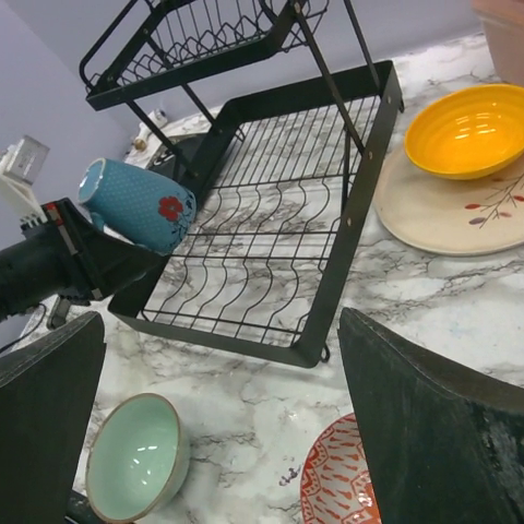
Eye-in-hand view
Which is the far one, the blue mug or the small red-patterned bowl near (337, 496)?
That would be the blue mug.
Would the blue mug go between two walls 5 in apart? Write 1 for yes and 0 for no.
1
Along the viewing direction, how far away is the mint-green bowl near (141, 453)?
I'd estimate 18 in.
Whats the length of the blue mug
Roughly 5 in.
